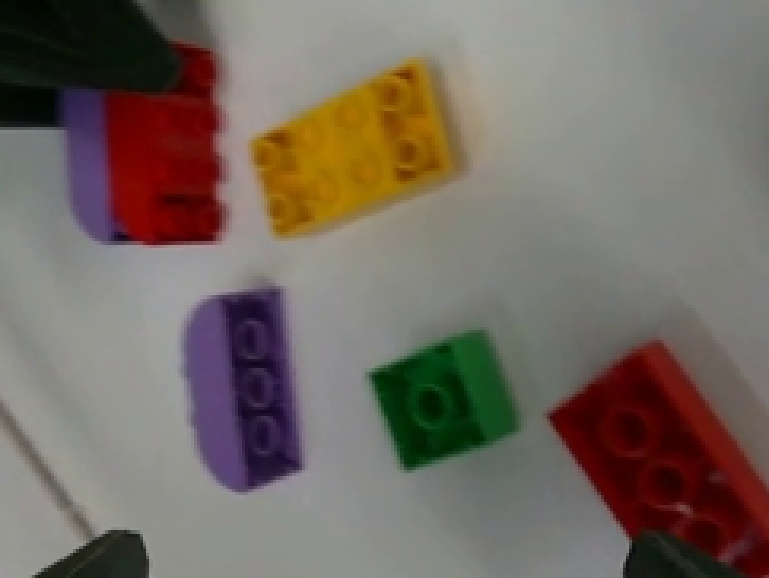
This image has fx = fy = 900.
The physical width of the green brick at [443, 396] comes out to 3.6 cm.
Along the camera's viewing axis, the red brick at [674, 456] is 22.3 cm out.
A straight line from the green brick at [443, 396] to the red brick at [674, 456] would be 6.5 cm long.
